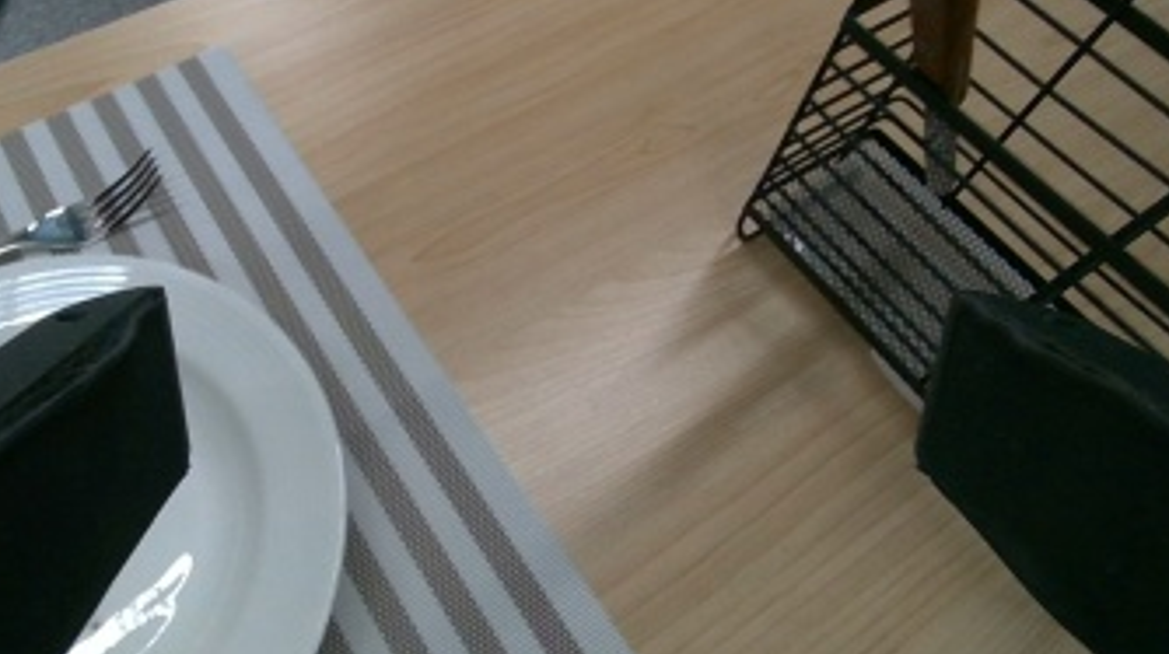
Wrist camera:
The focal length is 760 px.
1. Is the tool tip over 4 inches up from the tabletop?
Yes
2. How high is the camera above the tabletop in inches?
11.4
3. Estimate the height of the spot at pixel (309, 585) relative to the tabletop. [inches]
1.4
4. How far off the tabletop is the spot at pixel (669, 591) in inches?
0.0
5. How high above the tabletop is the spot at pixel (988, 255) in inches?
0.6
